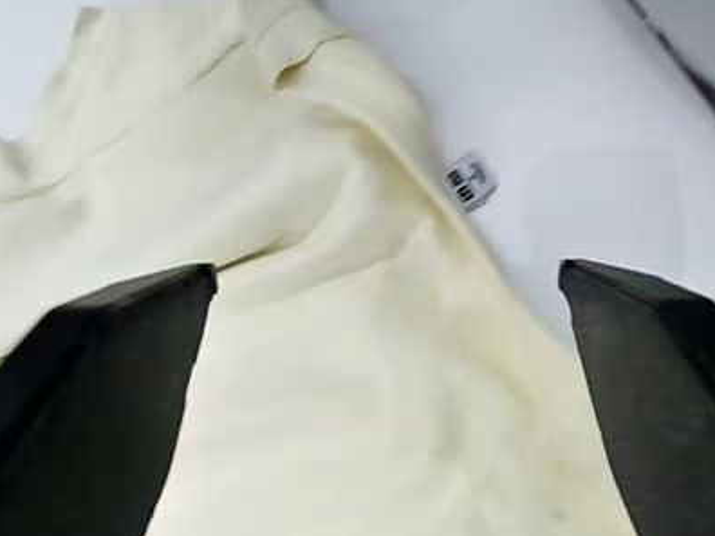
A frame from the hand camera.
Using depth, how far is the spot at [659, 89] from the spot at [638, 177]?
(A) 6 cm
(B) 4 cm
B
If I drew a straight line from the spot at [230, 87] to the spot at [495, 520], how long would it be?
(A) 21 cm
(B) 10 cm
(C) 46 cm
A
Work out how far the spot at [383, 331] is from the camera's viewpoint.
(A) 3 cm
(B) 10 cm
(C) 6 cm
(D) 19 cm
D
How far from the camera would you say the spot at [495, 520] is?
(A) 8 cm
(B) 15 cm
B
